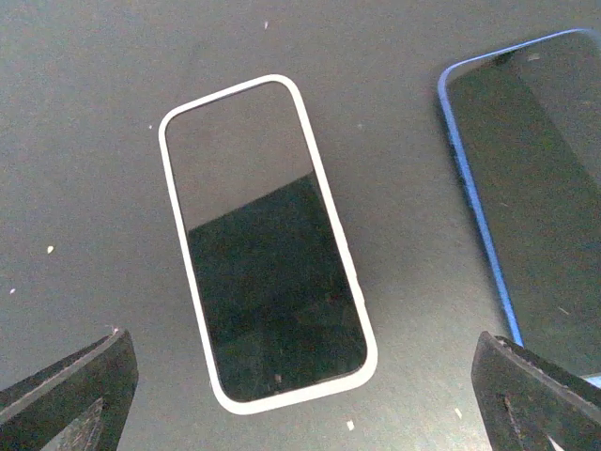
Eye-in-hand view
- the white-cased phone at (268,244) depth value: 17.2 centimeters
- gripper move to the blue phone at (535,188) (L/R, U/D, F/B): right 9.8 centimeters, up 1.9 centimeters and forward 7.7 centimeters
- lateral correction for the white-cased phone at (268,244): left 1.7 centimeters
